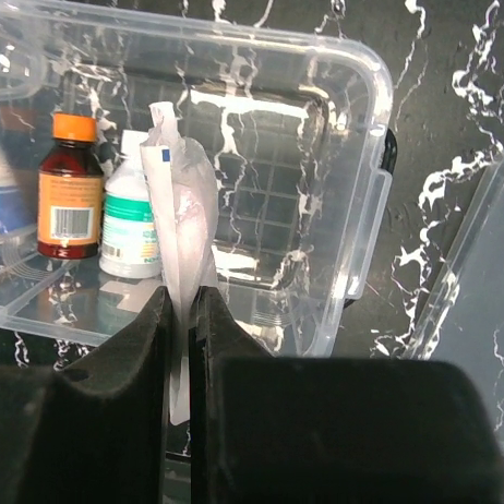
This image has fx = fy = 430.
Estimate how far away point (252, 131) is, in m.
0.31
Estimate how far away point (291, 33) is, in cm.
18.2
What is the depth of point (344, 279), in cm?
20.5
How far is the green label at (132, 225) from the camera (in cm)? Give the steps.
Real size ≈ 4.3 cm
Edges: (129, 262), (135, 201)
Size in the image = √((135 - 129)² + (262 - 201)²) = 61 px
Distance from the camera = focal length · real size / size in the image = 430 · 4.3 / 61 = 30.3 cm
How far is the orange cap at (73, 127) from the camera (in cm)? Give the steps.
Real size ≈ 2.8 cm
Edges: (52, 125), (95, 130)
Size in the image = √((95 - 52)² + (130 - 125)²) = 43 px
Distance from the camera = focal length · real size / size in the image = 430 · 2.8 / 43 = 28.0 cm
